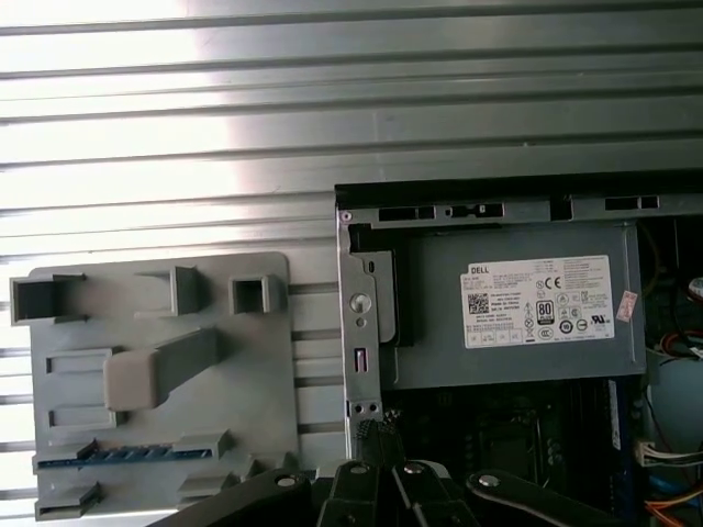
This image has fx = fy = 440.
nearer item, pixel [253, 355] vs pixel [556, 219]: pixel [556, 219]
pixel [232, 138] range from camera: 378 millimetres
viewer distance to pixel [23, 383]: 368 millimetres
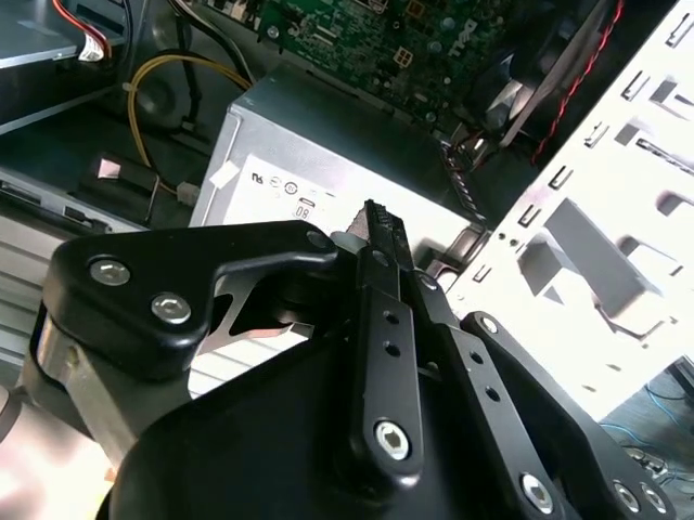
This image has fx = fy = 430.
nearer item, pixel [339, 100] vs pixel [593, 21]: pixel [593, 21]
pixel [472, 44] range from camera: 303 millimetres
viewer distance to pixel [26, 480]: 391 millimetres
